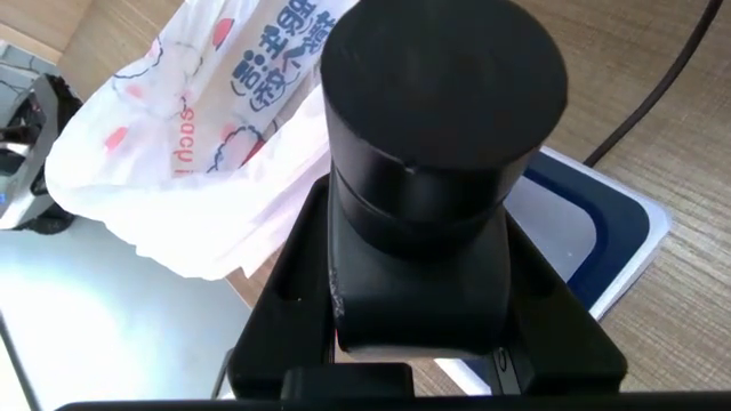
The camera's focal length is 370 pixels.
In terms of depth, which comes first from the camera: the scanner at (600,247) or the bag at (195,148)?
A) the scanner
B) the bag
A
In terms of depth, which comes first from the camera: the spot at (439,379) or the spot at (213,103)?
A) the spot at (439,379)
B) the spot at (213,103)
A
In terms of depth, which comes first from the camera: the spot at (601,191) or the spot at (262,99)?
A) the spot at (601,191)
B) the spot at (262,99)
A
